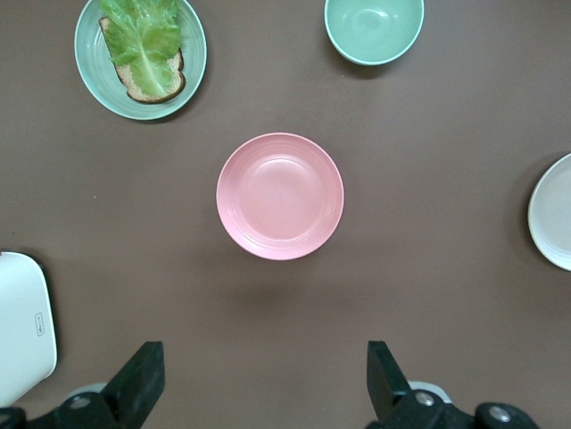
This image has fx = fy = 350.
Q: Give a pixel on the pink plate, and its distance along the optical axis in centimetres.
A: (279, 196), 56.1 cm
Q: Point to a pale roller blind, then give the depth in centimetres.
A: I can't find the pale roller blind in this picture.
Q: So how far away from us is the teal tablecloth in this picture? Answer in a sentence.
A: I don't see the teal tablecloth anywhere in the frame.
